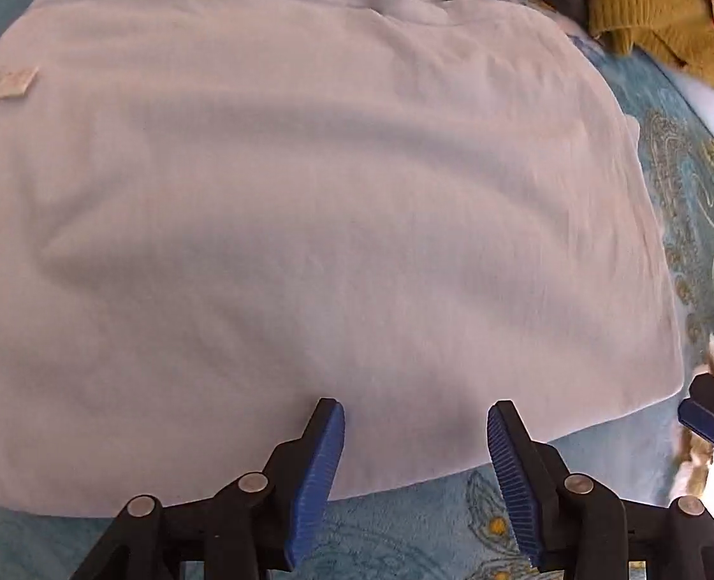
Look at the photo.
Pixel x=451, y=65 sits 167 mm from the camera.
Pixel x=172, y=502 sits 105 mm from the camera.
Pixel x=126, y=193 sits 124 mm from the camera.
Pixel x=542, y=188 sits 158 mm from the camera.
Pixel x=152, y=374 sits 114 mm from the camera.
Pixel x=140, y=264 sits 120 mm from the camera.
